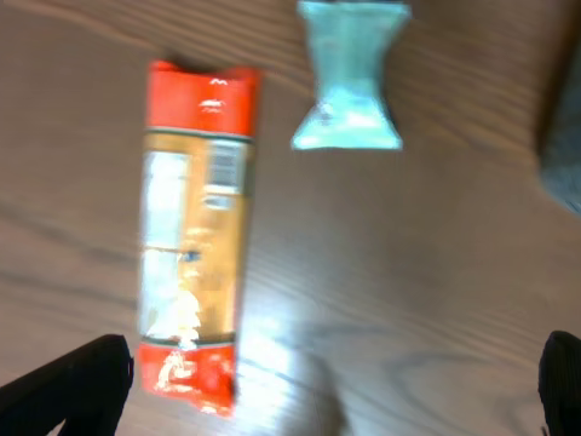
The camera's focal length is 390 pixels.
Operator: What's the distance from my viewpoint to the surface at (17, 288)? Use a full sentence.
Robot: The depth of the surface at (17, 288) is 40.0 cm.
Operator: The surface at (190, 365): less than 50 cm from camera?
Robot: yep
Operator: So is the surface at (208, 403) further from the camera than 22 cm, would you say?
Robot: yep
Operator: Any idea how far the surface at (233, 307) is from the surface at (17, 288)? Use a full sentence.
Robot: Between the surface at (233, 307) and the surface at (17, 288), the distance is 22.0 cm.
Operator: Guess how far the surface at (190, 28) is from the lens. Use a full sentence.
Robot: Looking through the camera, the surface at (190, 28) is about 37.5 cm away.
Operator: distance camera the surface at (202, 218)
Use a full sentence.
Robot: The surface at (202, 218) has a depth from the camera of 34.3 cm.
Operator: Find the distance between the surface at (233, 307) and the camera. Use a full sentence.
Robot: In this image, the depth of the surface at (233, 307) is roughly 36.1 cm.
